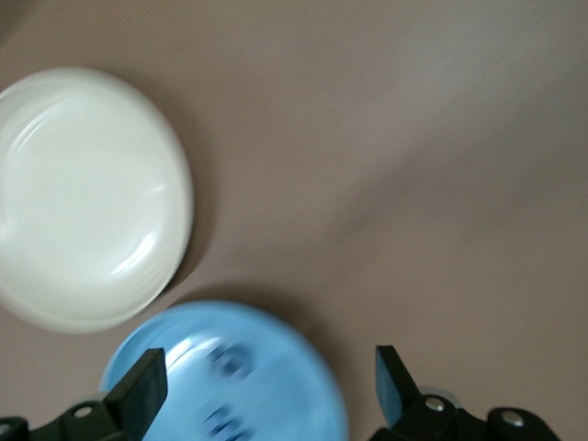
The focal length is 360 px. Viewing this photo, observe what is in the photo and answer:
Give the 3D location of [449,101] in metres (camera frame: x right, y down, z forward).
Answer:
(0.108, -0.085, 0.250)

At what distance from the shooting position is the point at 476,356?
265 mm

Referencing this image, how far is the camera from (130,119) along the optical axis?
0.947 ft

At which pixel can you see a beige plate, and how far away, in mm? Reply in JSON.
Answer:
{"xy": [83, 198], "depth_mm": 310}

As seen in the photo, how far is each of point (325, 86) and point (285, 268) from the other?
0.14 meters

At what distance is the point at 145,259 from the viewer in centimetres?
30.1

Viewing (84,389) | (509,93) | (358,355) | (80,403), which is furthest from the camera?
(84,389)

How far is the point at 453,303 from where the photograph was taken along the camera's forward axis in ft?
0.87

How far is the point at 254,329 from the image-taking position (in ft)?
0.94

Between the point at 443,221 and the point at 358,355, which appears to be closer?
the point at 443,221

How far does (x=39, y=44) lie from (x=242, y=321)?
0.29 meters

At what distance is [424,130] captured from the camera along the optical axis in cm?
25.5

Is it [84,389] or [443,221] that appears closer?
[443,221]

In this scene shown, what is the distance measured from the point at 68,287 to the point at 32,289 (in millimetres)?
38

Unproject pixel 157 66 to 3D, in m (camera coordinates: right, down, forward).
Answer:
(-0.112, -0.125, 0.285)

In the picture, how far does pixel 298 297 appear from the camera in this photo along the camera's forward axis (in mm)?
285

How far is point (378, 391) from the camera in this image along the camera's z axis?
0.477 ft

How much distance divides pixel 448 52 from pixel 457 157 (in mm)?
73
